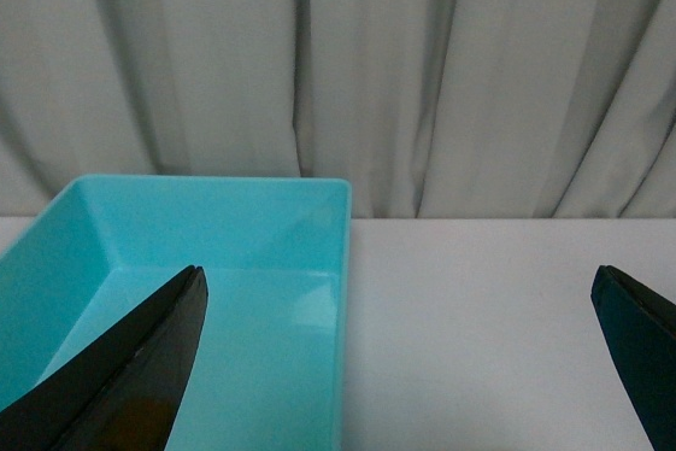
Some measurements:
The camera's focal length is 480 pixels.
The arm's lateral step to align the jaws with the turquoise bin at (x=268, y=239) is 8.2cm left.
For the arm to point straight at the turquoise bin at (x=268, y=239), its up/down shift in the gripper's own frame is 20.7cm down.
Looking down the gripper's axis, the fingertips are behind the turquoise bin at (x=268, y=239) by 27.2cm.
